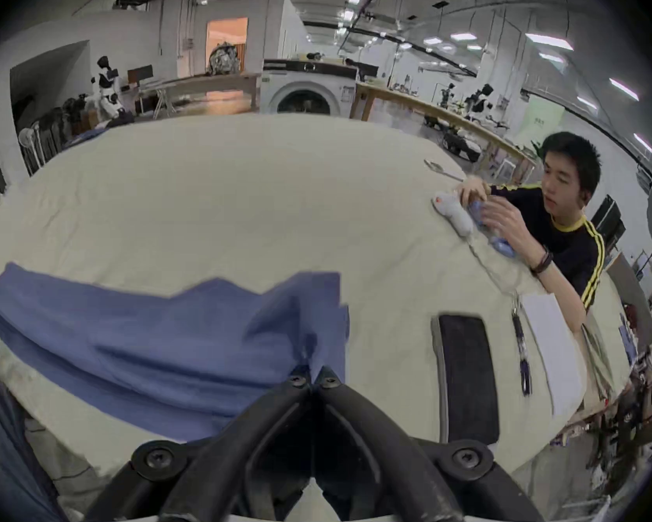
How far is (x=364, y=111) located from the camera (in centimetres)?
127.0

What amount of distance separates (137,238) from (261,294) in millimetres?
222

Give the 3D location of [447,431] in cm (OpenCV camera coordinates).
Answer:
(11.9, 15.9, 14.9)

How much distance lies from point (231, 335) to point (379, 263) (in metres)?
0.199

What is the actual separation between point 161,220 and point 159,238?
0.043m

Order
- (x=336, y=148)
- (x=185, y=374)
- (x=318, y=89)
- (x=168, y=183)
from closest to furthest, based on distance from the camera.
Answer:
(x=185, y=374) < (x=168, y=183) < (x=336, y=148) < (x=318, y=89)

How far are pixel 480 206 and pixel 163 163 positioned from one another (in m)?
0.746

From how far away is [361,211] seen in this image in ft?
1.188

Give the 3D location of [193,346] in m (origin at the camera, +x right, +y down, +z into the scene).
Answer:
(-0.118, 0.076, 0.165)

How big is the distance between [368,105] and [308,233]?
140.3 centimetres

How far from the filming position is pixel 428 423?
0.160m

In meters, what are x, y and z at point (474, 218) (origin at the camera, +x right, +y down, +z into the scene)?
(0.339, -0.098, 0.430)

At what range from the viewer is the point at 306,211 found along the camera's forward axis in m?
0.337

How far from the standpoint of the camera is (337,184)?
413 mm

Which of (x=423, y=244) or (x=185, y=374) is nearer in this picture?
(x=185, y=374)

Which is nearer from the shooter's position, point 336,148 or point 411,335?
point 411,335

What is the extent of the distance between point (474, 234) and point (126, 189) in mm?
716

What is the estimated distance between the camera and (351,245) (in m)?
0.302

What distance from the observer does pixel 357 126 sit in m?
0.800

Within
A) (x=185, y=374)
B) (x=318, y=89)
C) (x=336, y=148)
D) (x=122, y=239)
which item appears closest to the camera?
(x=185, y=374)

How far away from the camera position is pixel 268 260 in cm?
26.3

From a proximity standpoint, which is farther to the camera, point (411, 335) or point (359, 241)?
point (359, 241)

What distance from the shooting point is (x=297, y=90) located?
111.4cm
